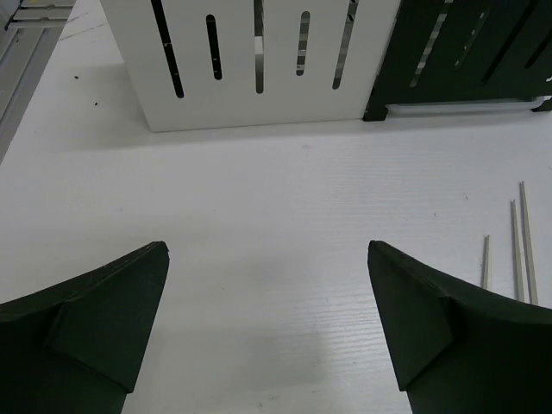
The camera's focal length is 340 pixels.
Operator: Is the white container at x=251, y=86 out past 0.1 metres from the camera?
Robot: yep
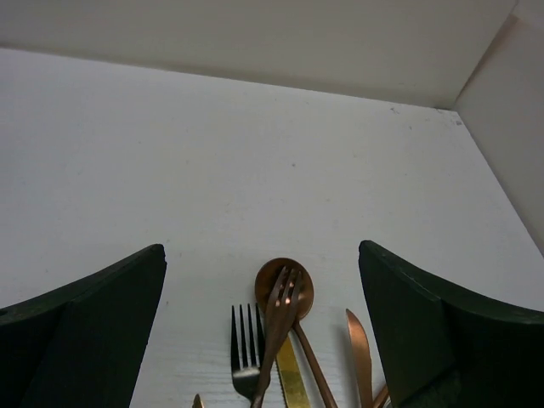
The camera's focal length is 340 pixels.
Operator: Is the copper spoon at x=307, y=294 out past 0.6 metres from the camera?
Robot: nope
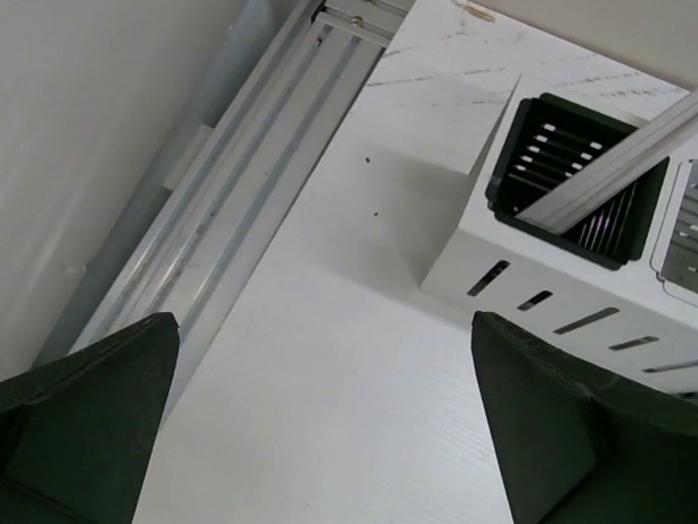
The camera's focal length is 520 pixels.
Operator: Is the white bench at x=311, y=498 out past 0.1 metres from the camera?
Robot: yep
